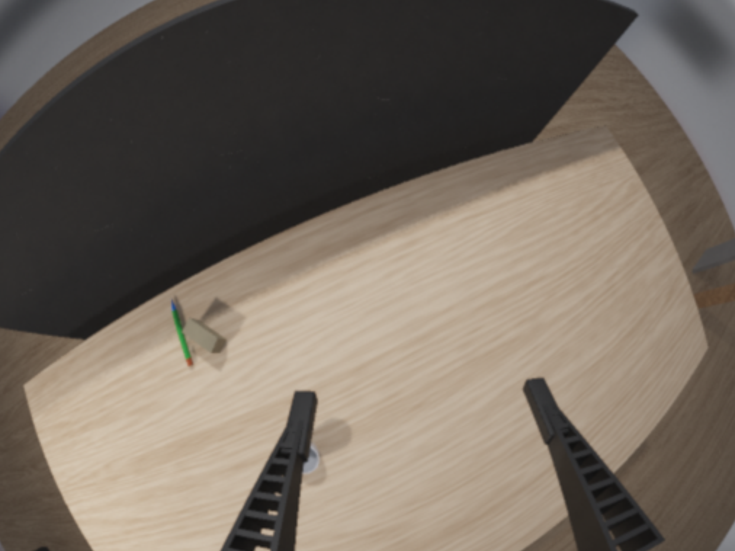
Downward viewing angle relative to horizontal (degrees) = 76
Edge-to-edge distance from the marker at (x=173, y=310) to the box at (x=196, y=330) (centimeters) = 1.5
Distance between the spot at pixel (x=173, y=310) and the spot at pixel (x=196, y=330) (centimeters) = 8.1
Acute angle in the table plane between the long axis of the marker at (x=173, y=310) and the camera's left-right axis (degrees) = 67
